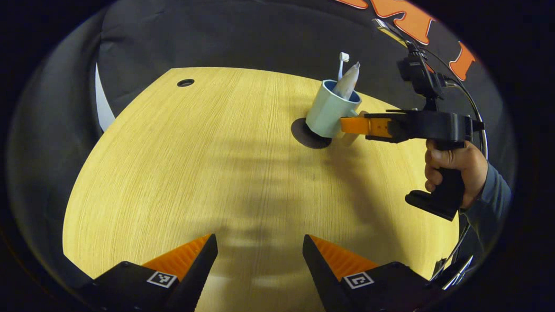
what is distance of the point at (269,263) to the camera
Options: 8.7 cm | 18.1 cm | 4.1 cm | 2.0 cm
18.1 cm
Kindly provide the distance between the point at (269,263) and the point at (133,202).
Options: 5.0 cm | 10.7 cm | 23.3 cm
23.3 cm
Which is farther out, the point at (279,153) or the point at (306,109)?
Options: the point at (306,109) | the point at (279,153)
the point at (306,109)
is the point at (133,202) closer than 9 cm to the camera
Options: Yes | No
No
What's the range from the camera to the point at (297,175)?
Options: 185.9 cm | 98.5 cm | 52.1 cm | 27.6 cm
27.6 cm
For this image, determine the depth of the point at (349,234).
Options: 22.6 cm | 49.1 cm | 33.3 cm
22.6 cm
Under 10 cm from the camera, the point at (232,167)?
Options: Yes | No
No
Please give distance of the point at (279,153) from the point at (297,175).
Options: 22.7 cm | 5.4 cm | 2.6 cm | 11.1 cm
5.4 cm
